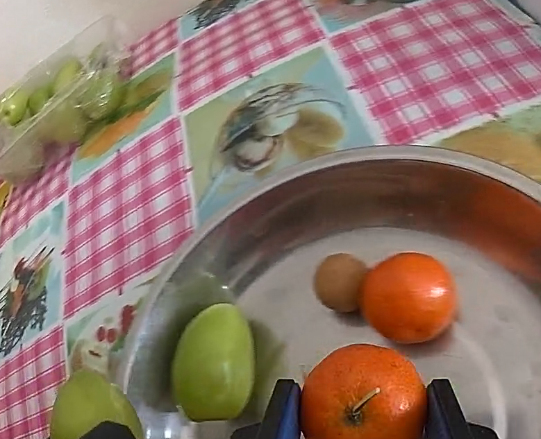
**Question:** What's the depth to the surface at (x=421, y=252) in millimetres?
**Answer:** Around 182 millimetres.

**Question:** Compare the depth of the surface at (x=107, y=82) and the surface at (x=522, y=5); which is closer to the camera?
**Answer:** The surface at (x=522, y=5).

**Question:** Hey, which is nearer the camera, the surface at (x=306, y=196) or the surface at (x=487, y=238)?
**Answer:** The surface at (x=487, y=238).

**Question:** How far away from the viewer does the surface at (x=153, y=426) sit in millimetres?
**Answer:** Around 184 millimetres.

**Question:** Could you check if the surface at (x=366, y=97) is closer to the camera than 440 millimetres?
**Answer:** Yes.

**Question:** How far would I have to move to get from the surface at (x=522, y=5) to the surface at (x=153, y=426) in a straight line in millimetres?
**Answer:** Around 348 millimetres.

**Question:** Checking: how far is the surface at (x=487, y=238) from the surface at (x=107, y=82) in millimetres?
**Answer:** Around 336 millimetres.

